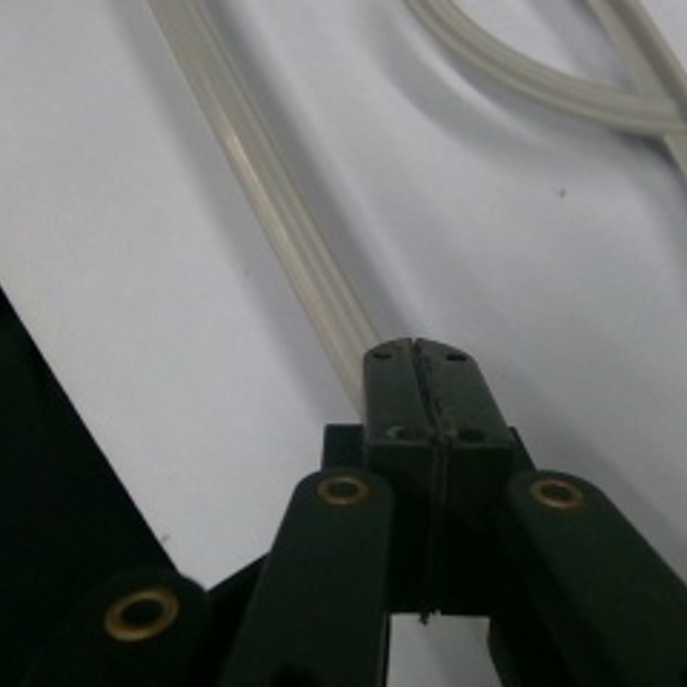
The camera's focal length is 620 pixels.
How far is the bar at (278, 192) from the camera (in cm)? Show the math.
Actual size ≈ 1.1 cm
Edges: (252, 206), (293, 185)
Size in the image = sqrt((293 - 252)^2 + (206 - 185)^2) = 46 px
Depth = focal length * actual size / size in the image = 620 * 1.1 / 46 = 14.8 cm
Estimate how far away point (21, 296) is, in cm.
16.0
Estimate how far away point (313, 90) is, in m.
0.166
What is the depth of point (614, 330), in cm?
13.3
